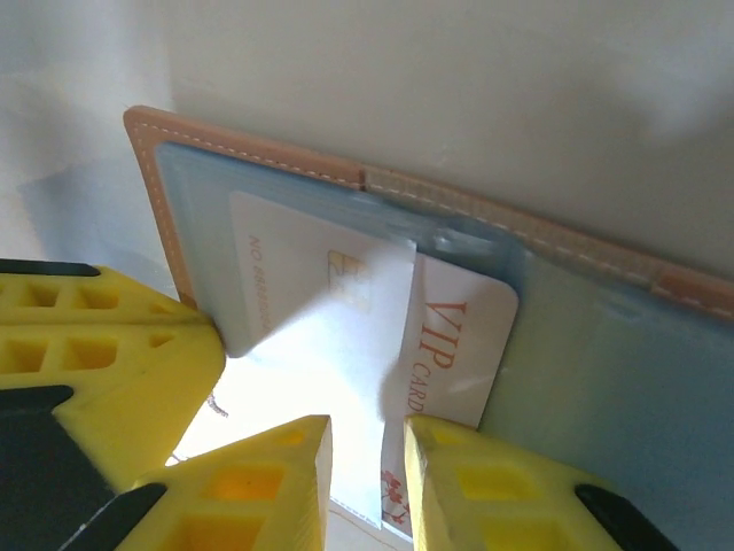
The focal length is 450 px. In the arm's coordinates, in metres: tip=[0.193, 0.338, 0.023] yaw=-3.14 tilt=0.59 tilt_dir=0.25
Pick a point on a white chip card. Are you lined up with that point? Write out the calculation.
White chip card: pixel (311, 333)
Spot straight below the gripper: (382, 422)
Error right in the picture ≈ -0.018 m
Error up in the picture ≈ 0.017 m
Picture right, in the arm's axes = (cos(yaw), sin(yaw)) = (cos(-3.14), sin(-3.14)) = (-1.000, -0.002)
Picture up, in the arm's axes = (-sin(yaw), cos(yaw)) = (0.002, -1.000)
Move = error right × picture right + error up × picture up = -0.018 × (-1.000, -0.002) + 0.017 × (0.002, -1.000) = (0.018, -0.017) m
New position = tip + move = (0.193, 0.338) + (0.018, -0.017) = (0.211, 0.321) m
Length of the move = √(0.018² + (-0.017)²) = 0.025 m
Lined up (within 0.02 m)? 0.025 ≥ 0.02, so no
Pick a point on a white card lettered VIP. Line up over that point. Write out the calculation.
White card lettered VIP: pixel (459, 333)
Spot straight below the gripper: (382, 422)
Error right in the picture ≈ 0.013 m
Error up in the picture ≈ 0.031 m
Picture right, in the arm's axes = (cos(yaw), sin(yaw)) = (cos(-3.14), sin(-3.14)) = (-1.000, -0.002)
Picture up, in the arm's axes = (-sin(yaw), cos(yaw)) = (0.002, -1.000)
Move = error right × picture right + error up × picture up = 0.013 × (-1.000, -0.002) + 0.031 × (0.002, -1.000) = (-0.013, -0.031) m
New position = tip + move = (0.193, 0.338) + (-0.013, -0.031) = (0.180, 0.307) m
Length of the move = √((-0.013)² + (-0.031)²) = 0.034 m
Lined up already (within 0.02 m)? 0.034 ≥ 0.02, so no
